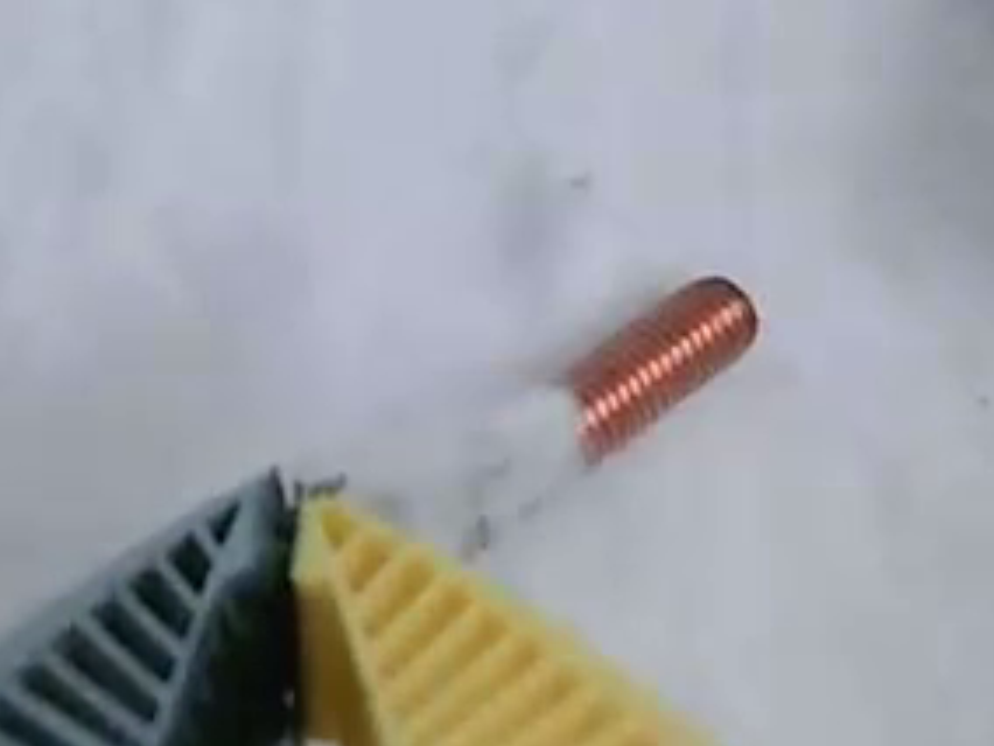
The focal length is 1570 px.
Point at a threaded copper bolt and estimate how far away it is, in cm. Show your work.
Location: (645, 365)
Opposite edges: (580, 418), (744, 293)
Size in the image = √((744 − 580)² + (418 − 293)²) = 206 px
True size ≈ 2.2 cm
Depth = focal length × true size ÷ size in the image = 1570 × 2.2 ÷ 206 = 16.8 cm
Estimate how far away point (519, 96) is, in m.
0.18
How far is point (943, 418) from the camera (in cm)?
16.5
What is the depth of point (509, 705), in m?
0.10
